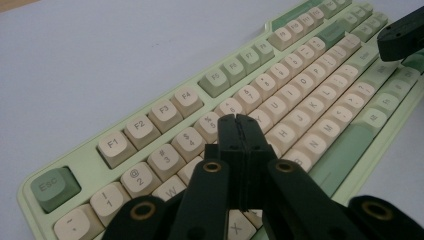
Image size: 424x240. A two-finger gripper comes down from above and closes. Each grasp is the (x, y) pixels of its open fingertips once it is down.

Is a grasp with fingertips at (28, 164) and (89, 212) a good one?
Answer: No

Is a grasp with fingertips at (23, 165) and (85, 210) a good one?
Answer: No

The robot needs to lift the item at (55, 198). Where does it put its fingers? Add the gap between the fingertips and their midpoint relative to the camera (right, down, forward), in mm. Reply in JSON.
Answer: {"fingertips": [[16, 214], [89, 167]], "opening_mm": 40, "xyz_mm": [-88, 39, 121]}

